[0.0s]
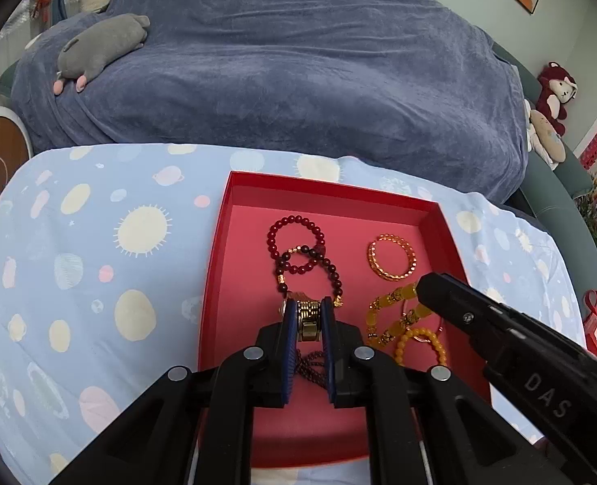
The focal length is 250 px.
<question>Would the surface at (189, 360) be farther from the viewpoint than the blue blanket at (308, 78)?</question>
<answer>No</answer>
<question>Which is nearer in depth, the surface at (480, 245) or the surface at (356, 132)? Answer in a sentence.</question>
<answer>It's the surface at (480, 245).</answer>
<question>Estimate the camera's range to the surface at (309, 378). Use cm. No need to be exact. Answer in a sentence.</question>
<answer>The camera is 18 cm from the surface at (309, 378).</answer>
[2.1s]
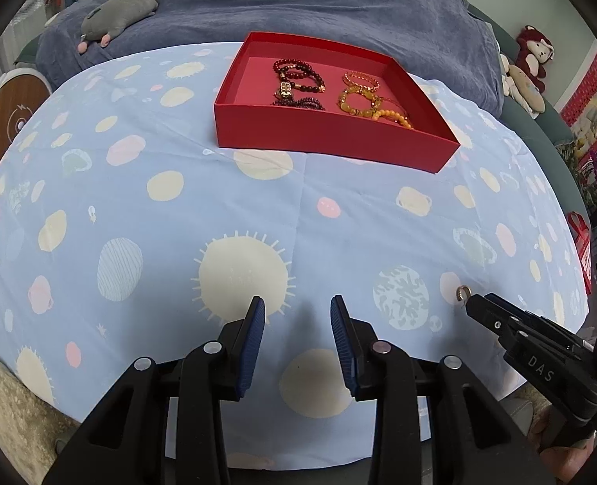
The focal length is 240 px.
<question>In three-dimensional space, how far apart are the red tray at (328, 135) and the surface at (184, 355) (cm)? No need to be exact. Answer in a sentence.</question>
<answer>I get 20 cm.</answer>
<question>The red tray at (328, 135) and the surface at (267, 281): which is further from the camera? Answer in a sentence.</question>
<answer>My answer is the red tray at (328, 135).</answer>
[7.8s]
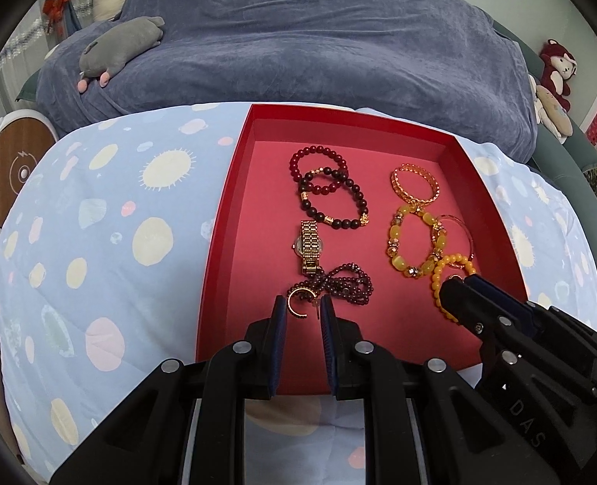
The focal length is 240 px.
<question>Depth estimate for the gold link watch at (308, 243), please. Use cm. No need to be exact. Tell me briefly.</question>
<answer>Looks like 18 cm.</answer>
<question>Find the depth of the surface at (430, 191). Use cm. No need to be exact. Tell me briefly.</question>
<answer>Roughly 23 cm from the viewpoint.</answer>
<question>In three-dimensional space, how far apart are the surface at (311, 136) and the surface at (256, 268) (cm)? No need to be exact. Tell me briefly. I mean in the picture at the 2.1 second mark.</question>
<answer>12 cm</answer>
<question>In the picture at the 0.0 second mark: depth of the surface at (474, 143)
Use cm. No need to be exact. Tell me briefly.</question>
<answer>About 72 cm from the camera.</answer>
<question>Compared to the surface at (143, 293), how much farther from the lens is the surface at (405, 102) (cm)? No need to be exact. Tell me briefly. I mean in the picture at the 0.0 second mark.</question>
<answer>Estimated 49 cm.</answer>
